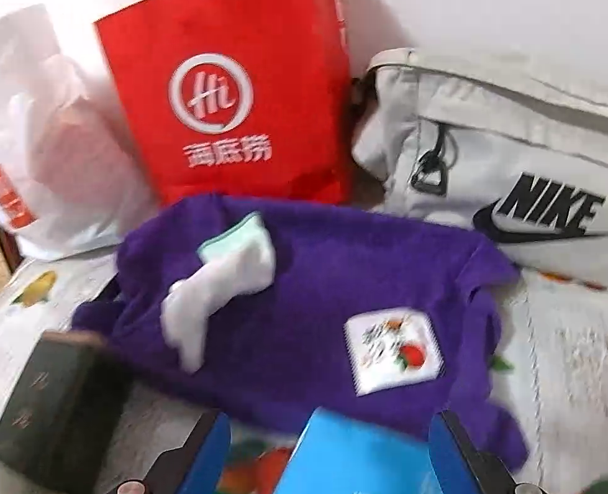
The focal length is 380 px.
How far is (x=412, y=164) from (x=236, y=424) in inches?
10.27

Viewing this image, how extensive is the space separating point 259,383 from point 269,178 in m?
0.21

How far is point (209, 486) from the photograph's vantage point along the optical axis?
0.08 meters

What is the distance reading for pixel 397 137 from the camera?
1.098 feet

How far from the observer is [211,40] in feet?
1.01

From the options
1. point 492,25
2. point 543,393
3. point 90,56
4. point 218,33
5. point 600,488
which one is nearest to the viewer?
point 600,488

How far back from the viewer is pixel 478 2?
330 millimetres

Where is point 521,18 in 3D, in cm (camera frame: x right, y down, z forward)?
(23.2, -27.3, 32.5)

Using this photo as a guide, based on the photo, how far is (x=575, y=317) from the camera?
0.883ft

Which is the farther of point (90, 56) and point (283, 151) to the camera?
point (90, 56)

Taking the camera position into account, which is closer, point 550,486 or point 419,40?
point 550,486

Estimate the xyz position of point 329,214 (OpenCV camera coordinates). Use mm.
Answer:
(24, -32, 370)

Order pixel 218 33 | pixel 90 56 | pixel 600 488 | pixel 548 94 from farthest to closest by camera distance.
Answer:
pixel 90 56, pixel 218 33, pixel 548 94, pixel 600 488

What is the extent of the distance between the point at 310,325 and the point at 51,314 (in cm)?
31.5

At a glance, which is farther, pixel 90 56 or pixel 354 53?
pixel 90 56

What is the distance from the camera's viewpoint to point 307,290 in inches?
13.08

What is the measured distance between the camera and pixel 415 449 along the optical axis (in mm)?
161

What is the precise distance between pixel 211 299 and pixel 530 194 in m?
0.27

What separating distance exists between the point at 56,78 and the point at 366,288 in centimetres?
40.2

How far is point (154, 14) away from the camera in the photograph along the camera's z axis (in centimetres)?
29.8

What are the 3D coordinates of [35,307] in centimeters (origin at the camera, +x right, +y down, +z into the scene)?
(-34.2, 5.8, 39.6)

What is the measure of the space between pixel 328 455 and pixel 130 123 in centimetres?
38.8

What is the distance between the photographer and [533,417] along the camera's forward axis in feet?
0.69
